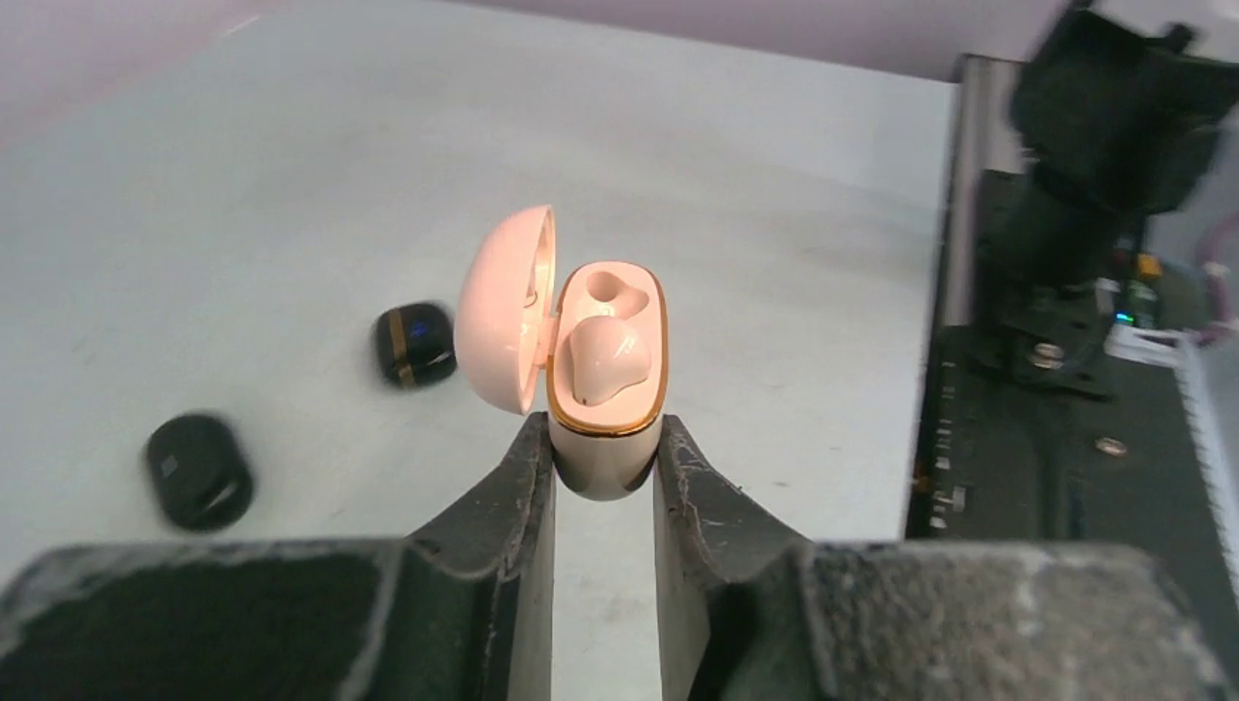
Q: Give your best guess for how wide the glossy white bud at [602, 359] is. Report lengths in centimetres.
A: My estimate is 1.5 cm.
Q: Which lies at the greater depth: the glossy white bud at [602, 359] or the black bud at [414, 343]?
A: The black bud, it's more distant.
Q: How far would I have to move to get from the glossy white bud at [602, 359] to the black bud at [414, 343] in a straight line? Report lengths in centimetres.
A: Roughly 24.3 cm.
